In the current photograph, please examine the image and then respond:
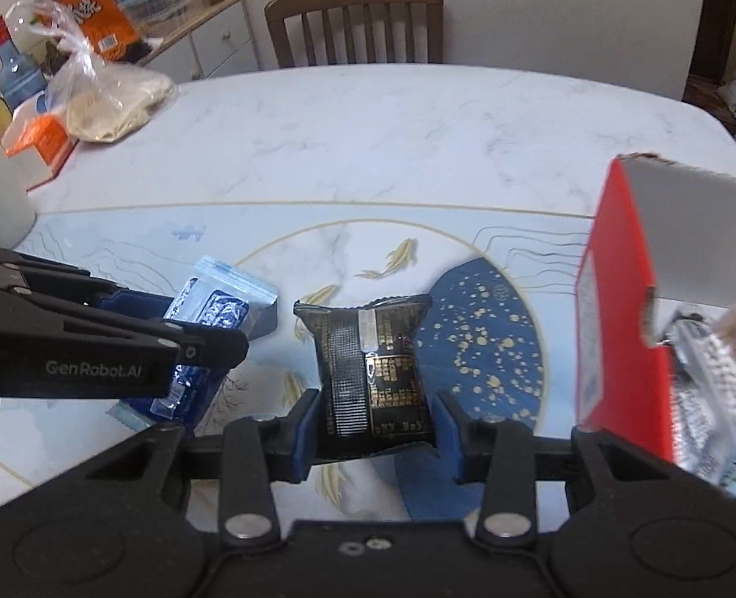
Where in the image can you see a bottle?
[15, 65]

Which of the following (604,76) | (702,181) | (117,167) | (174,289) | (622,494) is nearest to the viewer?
(622,494)

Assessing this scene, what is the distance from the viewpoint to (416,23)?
908mm

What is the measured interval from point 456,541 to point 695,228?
0.835 feet

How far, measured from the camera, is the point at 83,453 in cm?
20.3

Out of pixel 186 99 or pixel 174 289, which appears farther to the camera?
pixel 186 99

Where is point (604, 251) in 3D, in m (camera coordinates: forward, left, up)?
(0.194, -0.117, 0.024)

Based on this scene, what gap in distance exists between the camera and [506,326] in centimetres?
24.2

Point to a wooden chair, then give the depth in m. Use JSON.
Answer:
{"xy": [354, 21], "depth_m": 0.912}

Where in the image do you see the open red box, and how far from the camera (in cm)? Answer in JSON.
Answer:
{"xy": [620, 301], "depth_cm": 16.2}

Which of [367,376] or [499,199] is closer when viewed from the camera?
[367,376]

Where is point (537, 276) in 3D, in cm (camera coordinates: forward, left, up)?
(26.1, -10.6, 1.4)

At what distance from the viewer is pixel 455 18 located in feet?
2.935

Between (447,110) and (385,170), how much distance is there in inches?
4.53

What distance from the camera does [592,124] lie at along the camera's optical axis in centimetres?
37.0

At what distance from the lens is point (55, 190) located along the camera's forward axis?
38.6cm

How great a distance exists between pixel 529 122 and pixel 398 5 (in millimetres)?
728

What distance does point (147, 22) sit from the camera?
2.371ft

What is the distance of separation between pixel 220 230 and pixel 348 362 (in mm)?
222

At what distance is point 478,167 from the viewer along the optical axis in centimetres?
33.5
